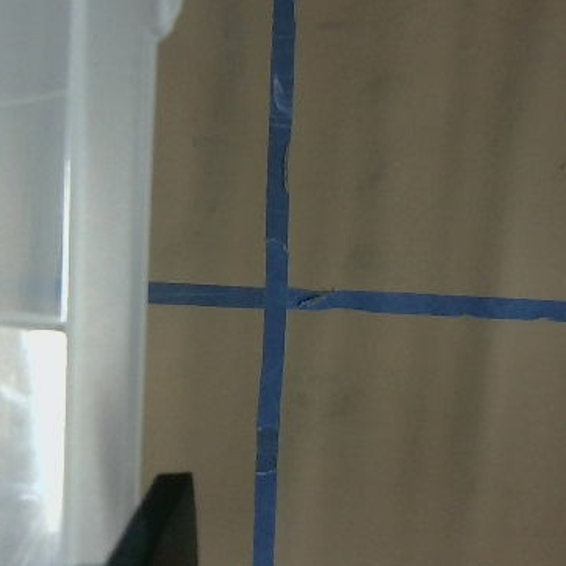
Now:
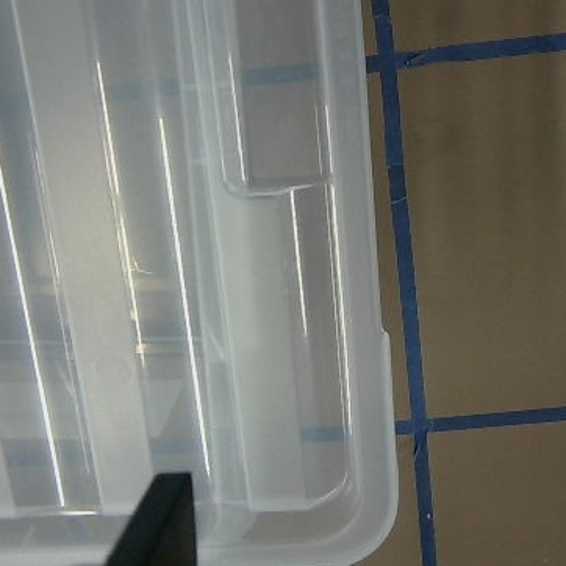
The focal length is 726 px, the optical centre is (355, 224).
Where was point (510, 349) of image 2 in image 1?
out of view
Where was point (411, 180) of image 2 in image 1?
[287, 449]
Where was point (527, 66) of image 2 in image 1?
[455, 331]
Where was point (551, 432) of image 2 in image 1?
out of view
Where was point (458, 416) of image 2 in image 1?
out of view
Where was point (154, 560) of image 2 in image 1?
on the gripper
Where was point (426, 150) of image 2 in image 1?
[310, 415]
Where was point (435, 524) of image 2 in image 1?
out of view
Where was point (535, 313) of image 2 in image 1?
out of view
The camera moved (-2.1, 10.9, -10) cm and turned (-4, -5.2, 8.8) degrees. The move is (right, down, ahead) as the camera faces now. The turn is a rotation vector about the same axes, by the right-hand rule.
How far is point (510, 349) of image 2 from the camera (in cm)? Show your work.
In image 1: out of view, so can't triangulate
Depth by eye ~ 46.8 cm
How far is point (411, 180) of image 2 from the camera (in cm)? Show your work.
In image 1: (287, 449)
Lens distortion: small
Corrected for the turn = (287, 449) rotated by (4, 5.2, -8.8) degrees = (384, 397)
Parallax in y = 397 - 180 = 217 px
Pixels from centre = 397 - 224 = 173 px
Depth = (focal length * move down - pixels from centre * move ahead) / parallax = (726 * 10.9 - 173 * (-10)) / 217 = (7913.4 - (-1730)) / 217 = 9643.4 / 217 = 44.4 cm
